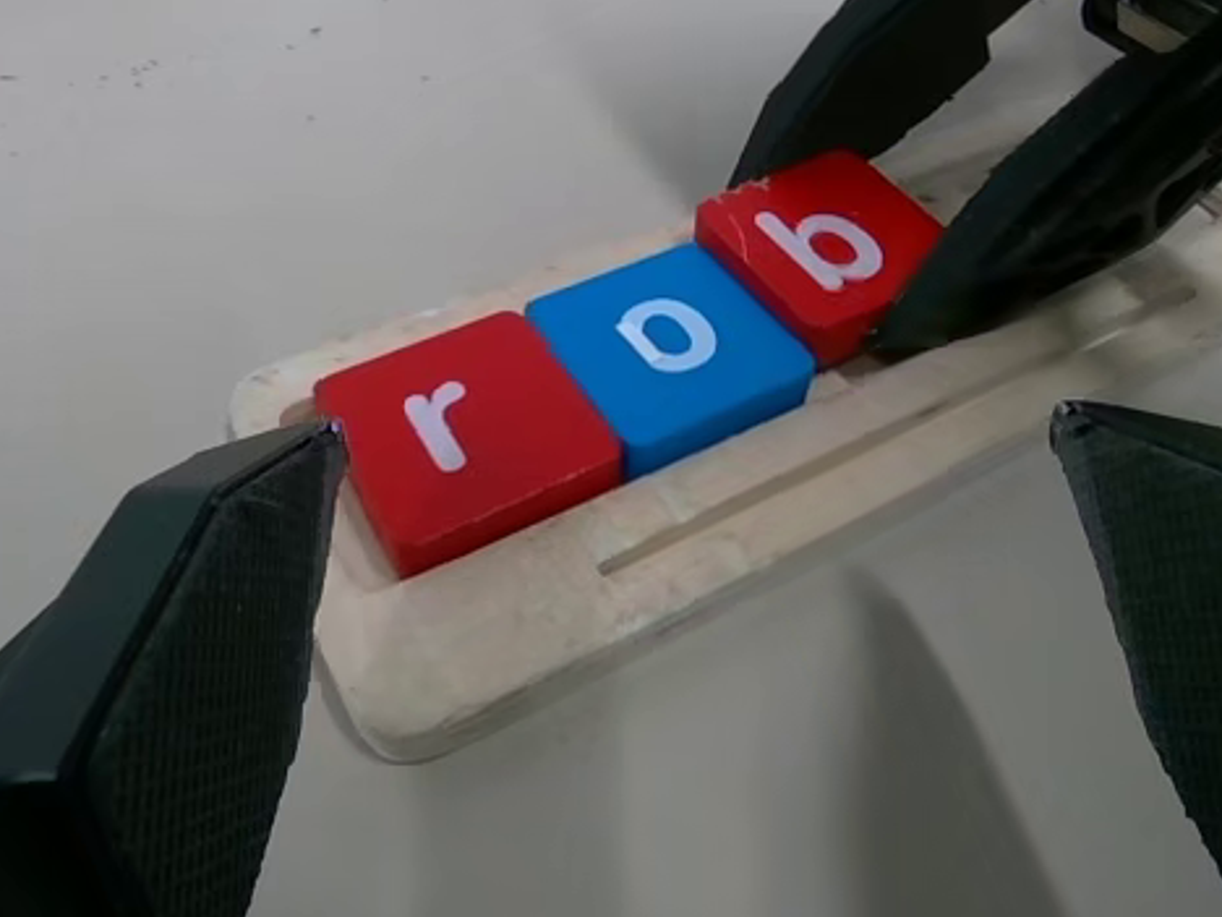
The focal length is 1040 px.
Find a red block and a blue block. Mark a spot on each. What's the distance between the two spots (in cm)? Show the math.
Red block: at (476, 440), depth: about 13.3 cm
Blue block: at (703, 364), depth: about 14.2 cm
Gap in the image plane: about 3.2 cm
Depth gap = 14.2 - 13.3 = 0.9 cm
Total distance = sqrt(gap in the image plane^2 + depth gap^2) = sqrt(3.2^2 + 0.9^2) = 3.3 cm
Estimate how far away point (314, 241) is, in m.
0.17
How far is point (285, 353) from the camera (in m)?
0.15
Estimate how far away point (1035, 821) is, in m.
0.11
